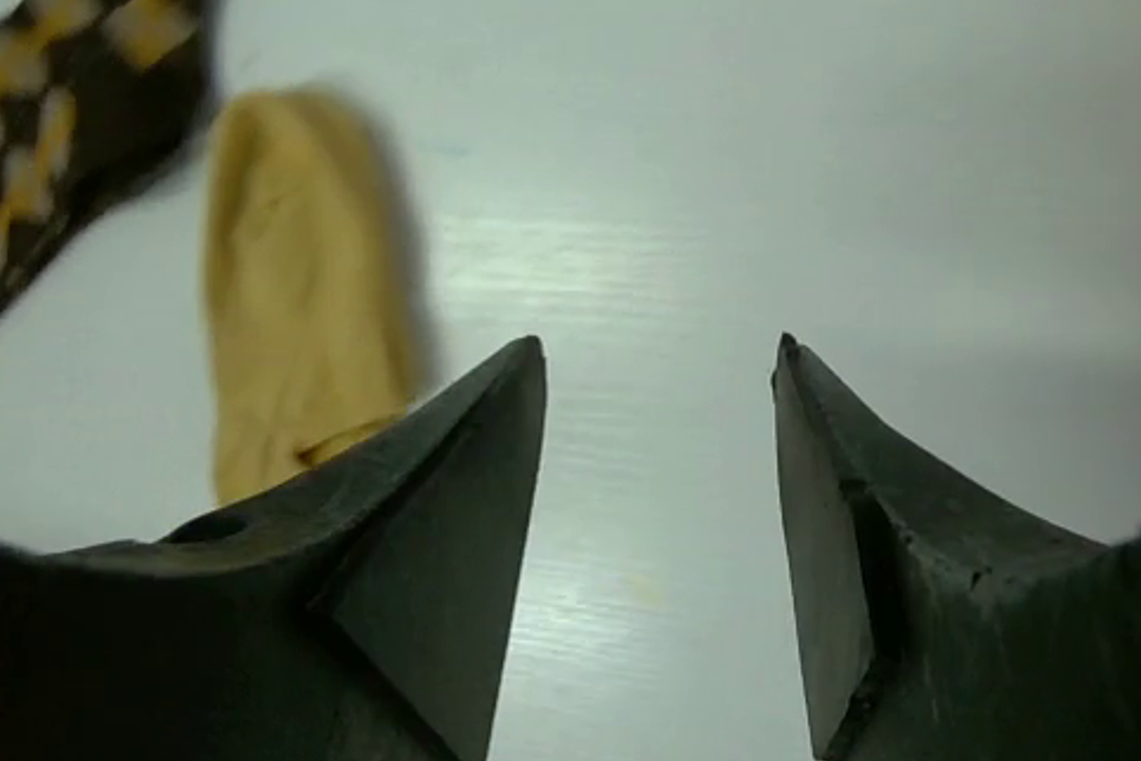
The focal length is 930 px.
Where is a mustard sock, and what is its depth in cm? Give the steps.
Location: (305, 301)
Opposite edges: (207, 299), (403, 288)
Size in pixels = sqrt((403 - 207)**2 + (299 - 288)**2) = 196 px
True size ~ 7.4 cm
Distance = focal length * true size / size in pixels = 930 * 7.4 / 196 = 35.1 cm
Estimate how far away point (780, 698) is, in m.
0.316
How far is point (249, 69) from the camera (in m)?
0.357
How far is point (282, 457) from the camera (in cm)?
33.1
